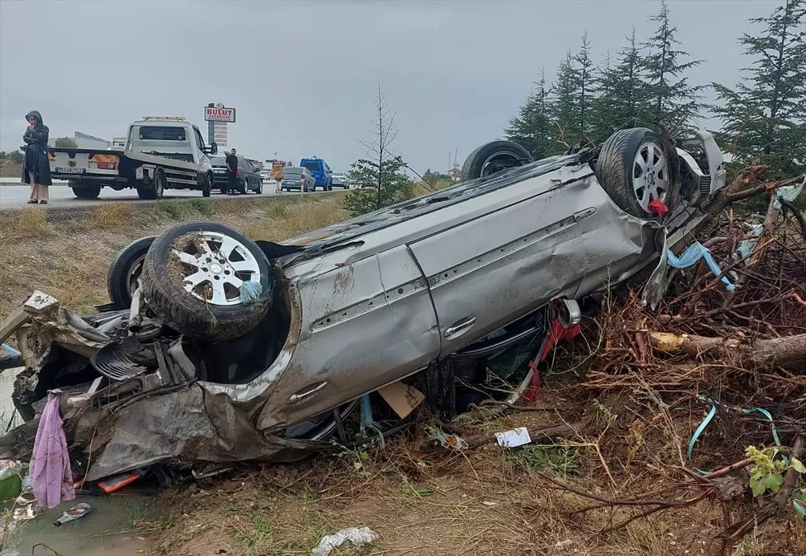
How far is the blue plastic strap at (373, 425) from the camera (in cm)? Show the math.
Edges: (363, 395), (382, 448)
Actual size ≈ 34.0 cm
Size in the image = sqrt((382 - 363)^2 + (448 - 395)^2) = 56 px
Focal length ≈ 630 px
Distance from the camera = focal length * actual size / size in the image = 630 * 34.0 / 56 = 382.5 cm
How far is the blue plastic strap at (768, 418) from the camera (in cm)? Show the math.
Edges: (743, 408), (779, 445)
Actual size ≈ 27.1 cm
Size in the image = sqrt((779 - 743)^2 + (445 - 408)^2) = 52 px
Distance from the camera = focal length * actual size / size in the image = 630 * 27.1 / 52 = 328.3 cm
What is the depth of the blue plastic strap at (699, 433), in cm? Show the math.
Edges: (712, 404), (705, 475)
Actual size ≈ 37.6 cm
Size in the image = sqrt((712 - 705)^2 + (475 - 404)^2) = 71 px
Distance from the camera = focal length * actual size / size in the image = 630 * 37.6 / 71 = 333.6 cm
